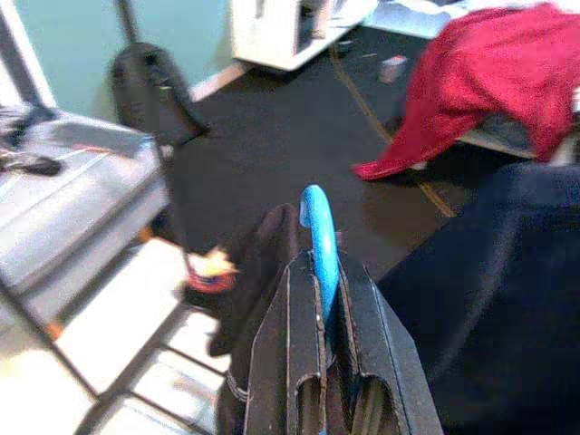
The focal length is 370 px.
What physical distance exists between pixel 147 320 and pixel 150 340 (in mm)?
151

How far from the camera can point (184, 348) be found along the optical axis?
35.27 inches

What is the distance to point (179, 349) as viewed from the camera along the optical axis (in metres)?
0.89

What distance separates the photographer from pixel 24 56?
3.351 ft

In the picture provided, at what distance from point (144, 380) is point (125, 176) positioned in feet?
1.61

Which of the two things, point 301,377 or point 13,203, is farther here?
point 13,203

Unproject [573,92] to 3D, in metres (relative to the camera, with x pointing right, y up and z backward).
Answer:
(0.797, 0.334, -1.011)

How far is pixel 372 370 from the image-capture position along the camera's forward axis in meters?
0.07

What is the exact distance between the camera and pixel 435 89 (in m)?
1.16

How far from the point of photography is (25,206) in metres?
0.76

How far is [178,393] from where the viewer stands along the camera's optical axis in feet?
2.80

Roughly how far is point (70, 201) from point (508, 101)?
1.19 metres

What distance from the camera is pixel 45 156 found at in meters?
0.87

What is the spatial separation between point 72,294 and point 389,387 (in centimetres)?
98.2

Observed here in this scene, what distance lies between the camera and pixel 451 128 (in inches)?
44.70

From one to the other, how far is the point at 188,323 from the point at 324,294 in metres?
0.94

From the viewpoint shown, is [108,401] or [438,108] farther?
[438,108]

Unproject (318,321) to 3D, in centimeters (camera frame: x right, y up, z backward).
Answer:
(0.6, -2.2, -7.3)

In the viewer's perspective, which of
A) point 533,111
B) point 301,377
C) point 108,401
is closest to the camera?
point 301,377

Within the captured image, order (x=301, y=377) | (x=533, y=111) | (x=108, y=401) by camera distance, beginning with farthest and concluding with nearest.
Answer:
(x=533, y=111), (x=108, y=401), (x=301, y=377)

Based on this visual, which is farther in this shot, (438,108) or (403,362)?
(438,108)

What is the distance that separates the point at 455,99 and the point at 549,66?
0.965ft

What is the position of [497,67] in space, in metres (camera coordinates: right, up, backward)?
(0.640, 0.445, -1.110)
